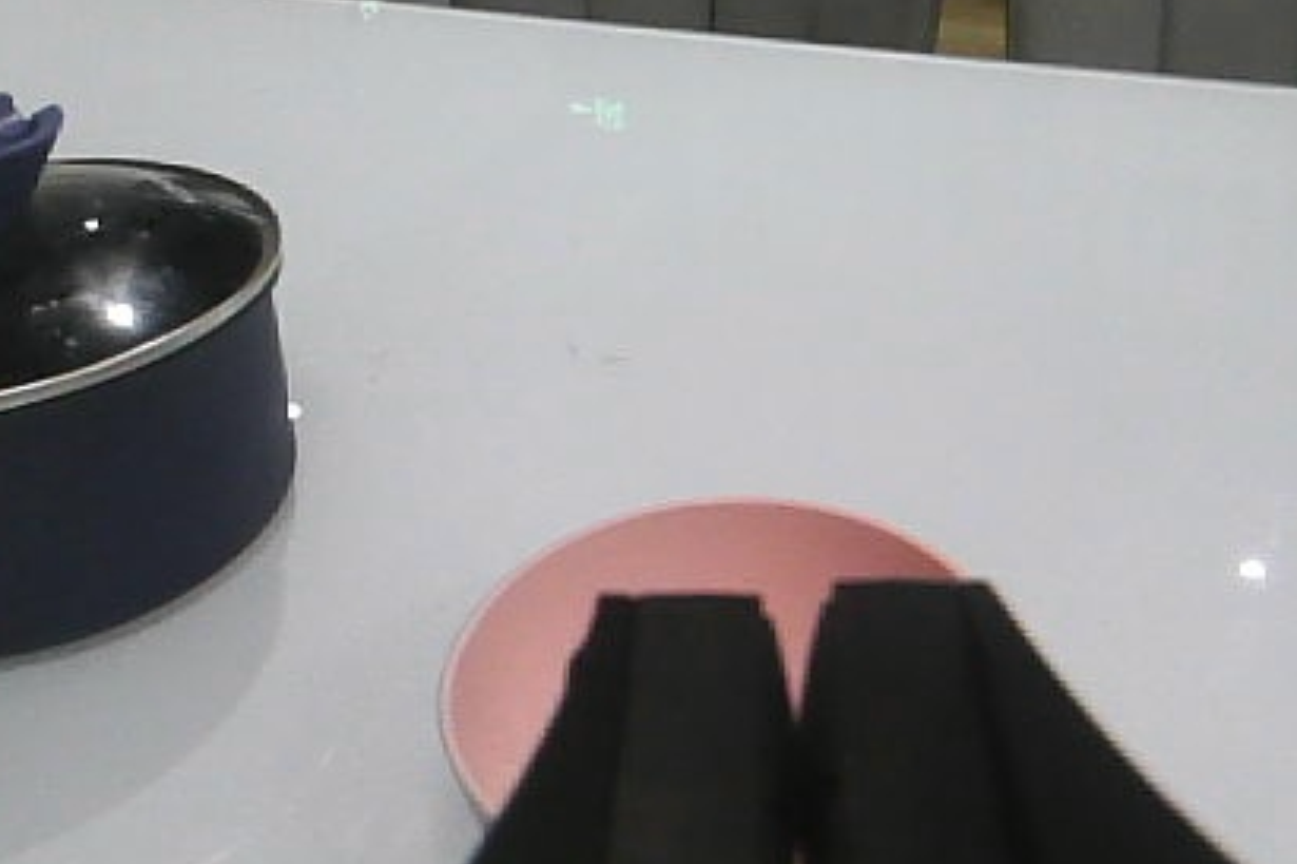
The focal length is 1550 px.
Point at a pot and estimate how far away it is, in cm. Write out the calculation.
Position in the image: (26, 409)
Edge pixels: (25, 118), (25, 650)
Size in pixels = 650 - 118 = 532 px
Real size ≈ 15.5 cm
Distance from the camera = focal length * real size / size in pixels = 1550 * 15.5 / 532 = 45.2 cm
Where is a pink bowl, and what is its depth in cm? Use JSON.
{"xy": [779, 552], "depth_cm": 42.4}
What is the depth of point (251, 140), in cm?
82.1
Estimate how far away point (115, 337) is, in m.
0.445
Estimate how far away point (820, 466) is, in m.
0.544
